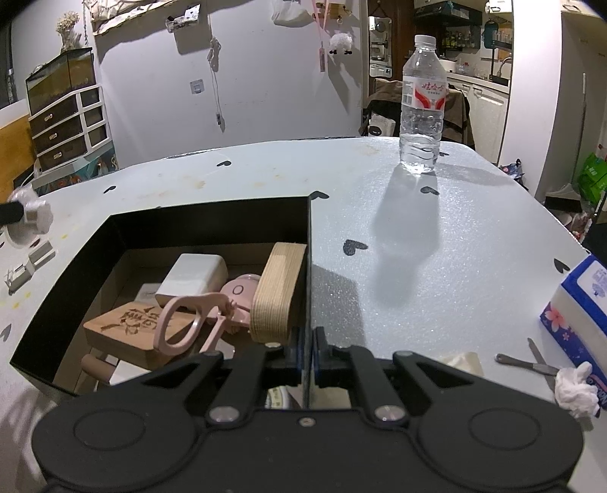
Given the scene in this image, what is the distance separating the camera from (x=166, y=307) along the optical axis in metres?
0.148

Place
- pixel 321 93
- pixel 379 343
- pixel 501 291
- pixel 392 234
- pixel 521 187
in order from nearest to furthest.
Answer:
pixel 379 343, pixel 501 291, pixel 392 234, pixel 521 187, pixel 321 93

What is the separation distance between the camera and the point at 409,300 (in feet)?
0.717

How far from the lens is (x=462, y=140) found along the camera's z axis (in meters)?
0.954

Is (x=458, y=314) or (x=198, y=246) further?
(x=198, y=246)

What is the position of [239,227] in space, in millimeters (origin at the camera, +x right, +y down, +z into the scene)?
(-59, -30, 232)

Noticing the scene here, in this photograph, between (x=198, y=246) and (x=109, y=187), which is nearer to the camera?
(x=198, y=246)

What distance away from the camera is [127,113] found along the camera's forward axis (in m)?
0.921

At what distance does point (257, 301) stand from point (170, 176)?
0.408 m

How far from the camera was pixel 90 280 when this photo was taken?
19.2cm

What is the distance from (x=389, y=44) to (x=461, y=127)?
236.9 cm

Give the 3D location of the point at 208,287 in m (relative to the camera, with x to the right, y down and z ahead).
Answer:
(-0.077, 0.018, 0.206)

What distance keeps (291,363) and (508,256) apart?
0.278 meters

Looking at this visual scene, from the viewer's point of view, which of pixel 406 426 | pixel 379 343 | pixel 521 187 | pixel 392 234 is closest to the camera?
pixel 406 426

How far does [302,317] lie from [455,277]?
0.147 metres

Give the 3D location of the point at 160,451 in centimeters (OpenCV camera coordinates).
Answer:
(-2.9, 3.6, 4.0)

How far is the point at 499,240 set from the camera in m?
0.273

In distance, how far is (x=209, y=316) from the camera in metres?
0.183

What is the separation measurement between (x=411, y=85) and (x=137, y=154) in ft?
3.923

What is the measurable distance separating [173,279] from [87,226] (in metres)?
0.301

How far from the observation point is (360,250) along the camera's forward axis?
27.0cm

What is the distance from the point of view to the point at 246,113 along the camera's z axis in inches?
39.58

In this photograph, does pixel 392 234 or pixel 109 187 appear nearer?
pixel 392 234
